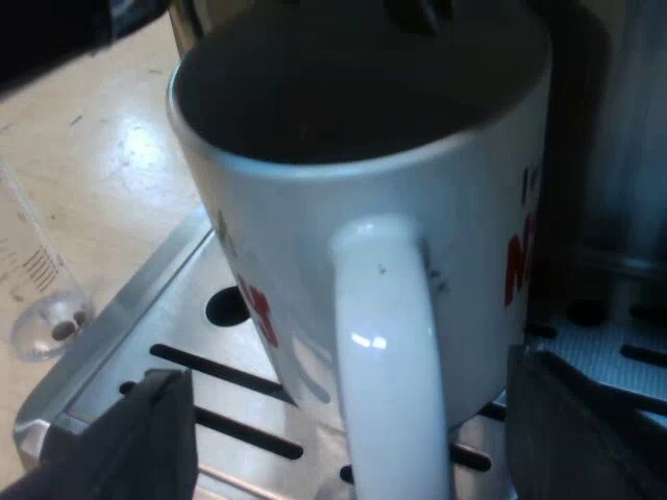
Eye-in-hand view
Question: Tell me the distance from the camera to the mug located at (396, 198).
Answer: 0.114 m.

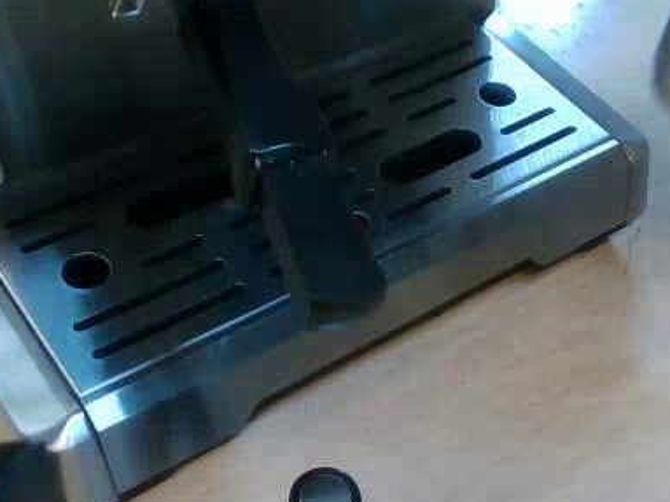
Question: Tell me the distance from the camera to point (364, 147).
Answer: 0.487 m.

